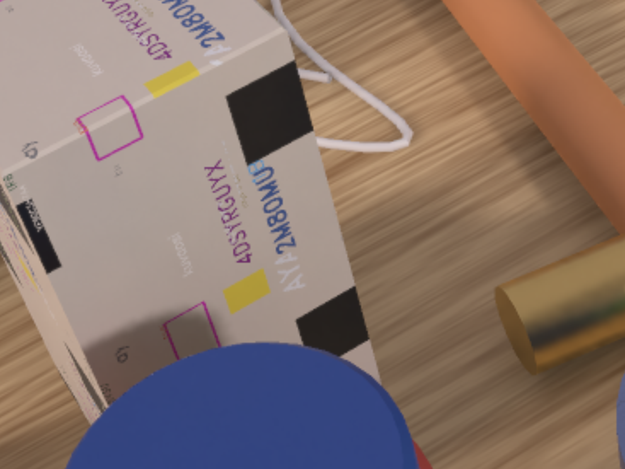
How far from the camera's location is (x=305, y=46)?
1.802ft

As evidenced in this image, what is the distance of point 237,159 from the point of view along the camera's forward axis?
0.323 meters

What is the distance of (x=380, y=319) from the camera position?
45.7 cm

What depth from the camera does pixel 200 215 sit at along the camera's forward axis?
0.327m

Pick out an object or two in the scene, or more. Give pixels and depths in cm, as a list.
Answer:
- box [123,132]: 30.4 cm
- hammer [588,125]: 46.1 cm

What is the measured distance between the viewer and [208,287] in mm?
340

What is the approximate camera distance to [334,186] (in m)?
0.501
